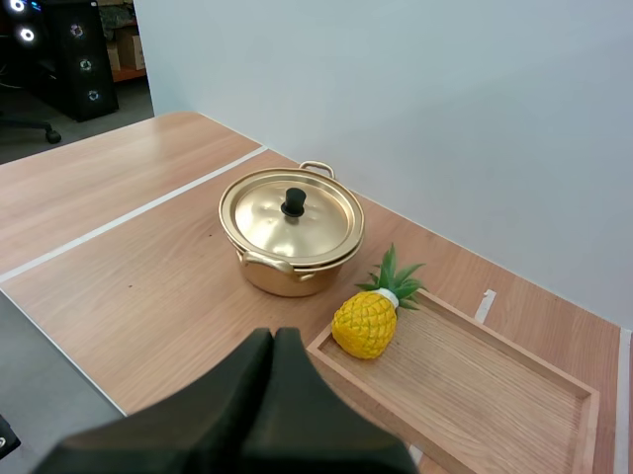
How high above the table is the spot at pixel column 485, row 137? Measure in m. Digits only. 0.166
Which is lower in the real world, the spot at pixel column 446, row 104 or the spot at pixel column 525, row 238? spot at pixel column 525, row 238
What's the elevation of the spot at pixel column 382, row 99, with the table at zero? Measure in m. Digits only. 0.161
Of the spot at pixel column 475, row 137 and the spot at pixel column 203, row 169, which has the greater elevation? spot at pixel column 475, row 137
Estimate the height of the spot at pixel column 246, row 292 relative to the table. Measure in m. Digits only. 0.000
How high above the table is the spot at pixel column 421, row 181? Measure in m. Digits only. 0.071
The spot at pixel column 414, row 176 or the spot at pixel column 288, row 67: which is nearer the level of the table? spot at pixel column 414, row 176
